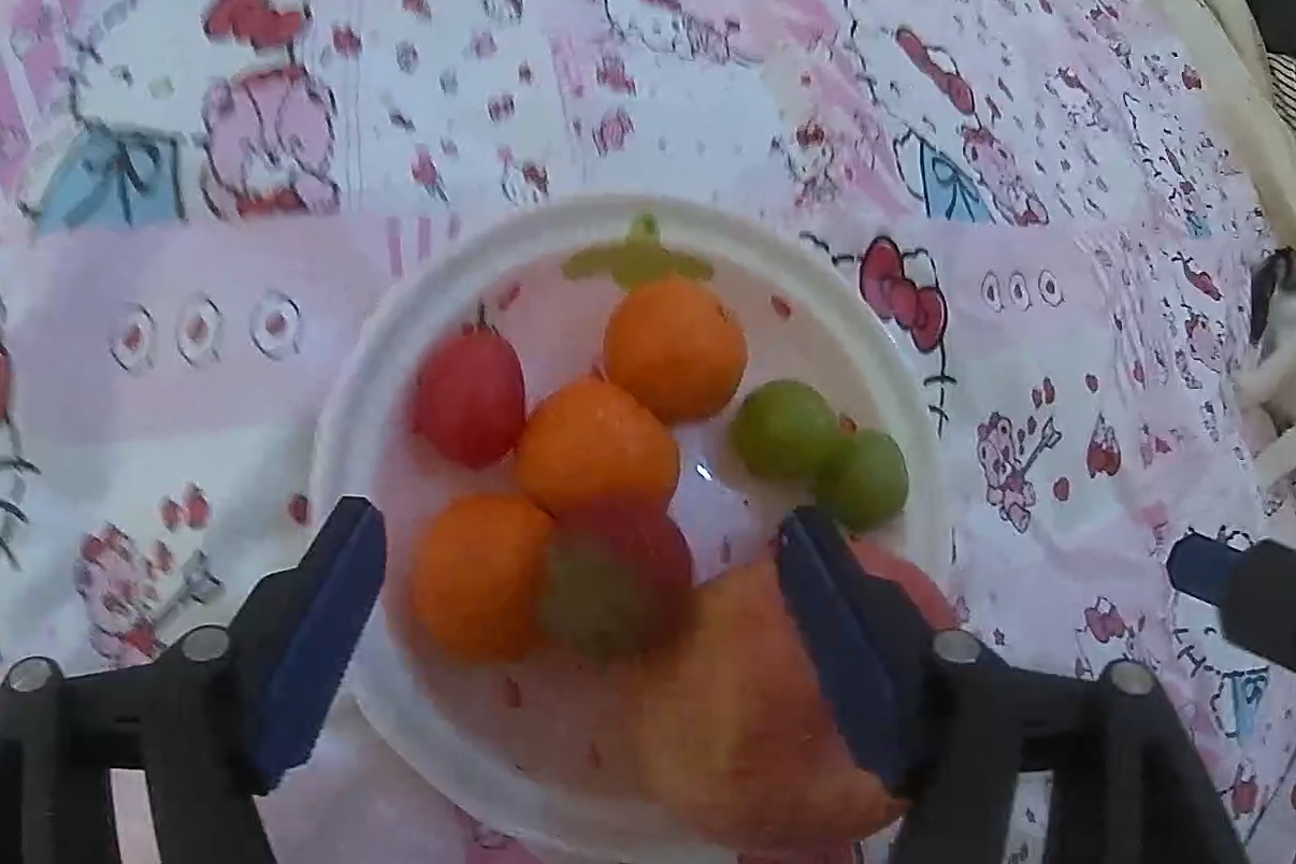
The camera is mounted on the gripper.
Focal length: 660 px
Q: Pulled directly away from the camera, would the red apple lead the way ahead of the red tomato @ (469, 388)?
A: no
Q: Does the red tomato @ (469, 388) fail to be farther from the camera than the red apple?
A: no
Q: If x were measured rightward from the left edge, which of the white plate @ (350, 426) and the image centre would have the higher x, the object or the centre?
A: the centre
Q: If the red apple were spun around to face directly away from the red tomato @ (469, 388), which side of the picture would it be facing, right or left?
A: right
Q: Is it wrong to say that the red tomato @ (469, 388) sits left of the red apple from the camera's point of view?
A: no
